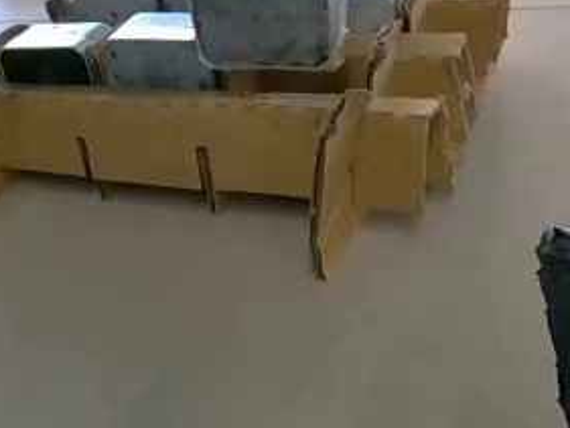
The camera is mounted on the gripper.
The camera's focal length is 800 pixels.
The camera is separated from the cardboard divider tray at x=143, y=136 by 25.3 centimetres.
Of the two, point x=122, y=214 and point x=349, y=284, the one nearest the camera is point x=349, y=284.
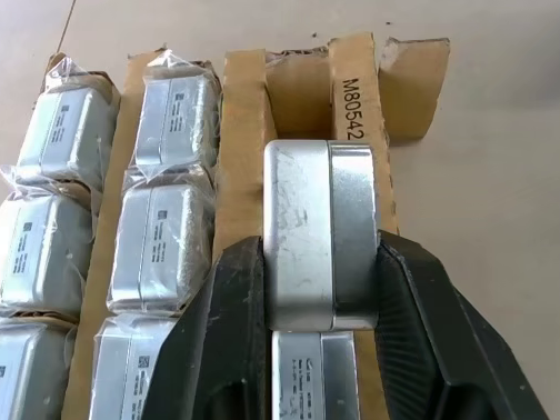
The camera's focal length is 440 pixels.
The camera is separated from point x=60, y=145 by 16.2 centimetres.
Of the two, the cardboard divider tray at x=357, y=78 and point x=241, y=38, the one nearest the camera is the cardboard divider tray at x=357, y=78.
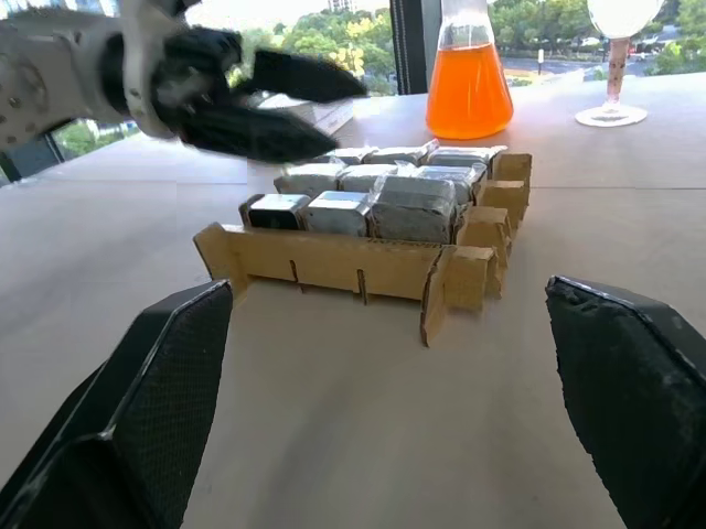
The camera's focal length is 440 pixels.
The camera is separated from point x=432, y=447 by 16.4 centimetres.
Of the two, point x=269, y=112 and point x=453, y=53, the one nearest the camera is point x=269, y=112.
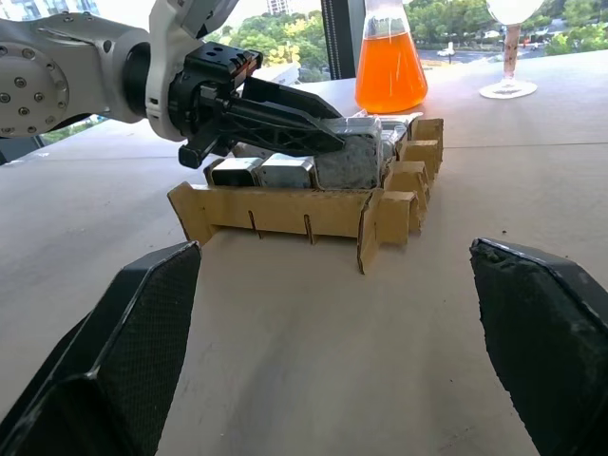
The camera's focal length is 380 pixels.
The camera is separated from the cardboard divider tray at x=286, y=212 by 26.0 centimetres.
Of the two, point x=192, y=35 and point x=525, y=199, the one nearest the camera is point x=192, y=35.
